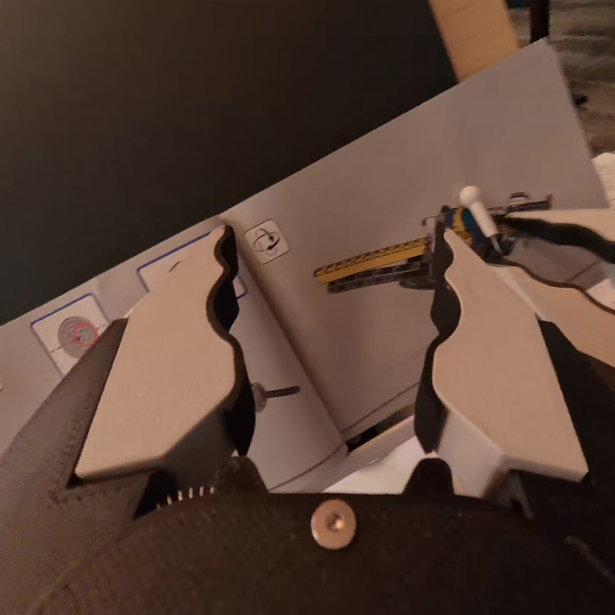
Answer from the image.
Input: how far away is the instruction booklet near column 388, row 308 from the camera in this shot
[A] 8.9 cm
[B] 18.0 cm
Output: B
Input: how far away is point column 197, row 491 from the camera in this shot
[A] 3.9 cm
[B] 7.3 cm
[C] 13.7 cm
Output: B
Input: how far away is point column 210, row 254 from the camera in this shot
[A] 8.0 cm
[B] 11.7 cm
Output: B
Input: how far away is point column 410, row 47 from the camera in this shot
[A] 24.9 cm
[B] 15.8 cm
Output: B
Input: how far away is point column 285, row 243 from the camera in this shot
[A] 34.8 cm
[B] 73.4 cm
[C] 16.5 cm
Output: C
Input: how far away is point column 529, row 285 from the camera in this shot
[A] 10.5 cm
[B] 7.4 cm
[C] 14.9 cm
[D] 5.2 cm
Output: C
